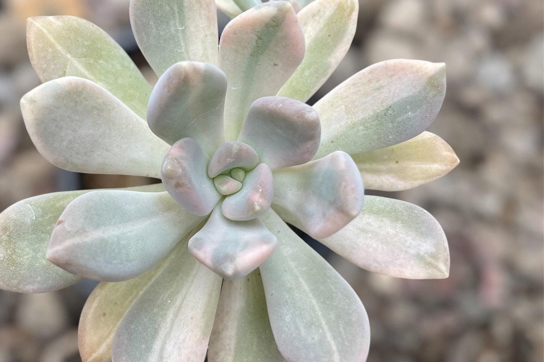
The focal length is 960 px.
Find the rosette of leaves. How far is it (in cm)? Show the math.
Position in the image: (221, 187)
Endpoints: (80, 321), (429, 62)
Size in pixels = √((429 - 80)² + (321 - 62)²) = 435 px
Physical size ≈ 8.8 cm
Depth = focal length · physical size / size in pixels = 960 · 8.8 / 435 = 19.4 cm
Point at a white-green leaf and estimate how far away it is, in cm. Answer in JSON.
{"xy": [314, 313], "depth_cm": 19.4}
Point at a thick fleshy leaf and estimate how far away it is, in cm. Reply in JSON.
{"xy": [165, 333], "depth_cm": 19.6}
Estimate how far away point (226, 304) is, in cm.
20.8
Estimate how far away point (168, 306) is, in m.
0.20
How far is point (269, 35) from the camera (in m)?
0.18
